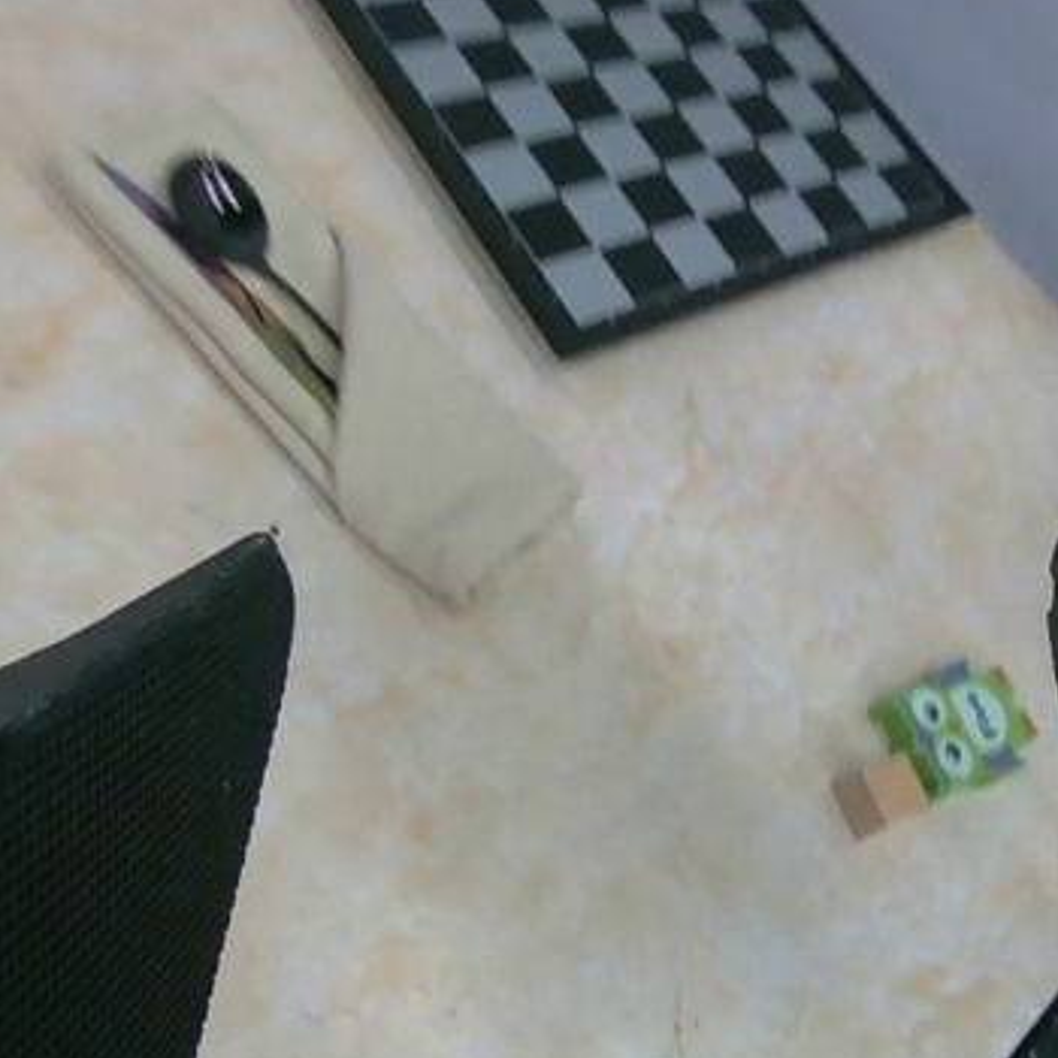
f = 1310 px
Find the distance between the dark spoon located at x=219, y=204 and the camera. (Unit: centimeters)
55.9 centimeters
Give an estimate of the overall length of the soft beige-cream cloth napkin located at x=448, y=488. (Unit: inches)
10.3 inches
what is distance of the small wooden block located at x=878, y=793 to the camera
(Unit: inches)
21.1 inches
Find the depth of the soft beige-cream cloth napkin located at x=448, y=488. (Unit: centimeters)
54.7 centimeters
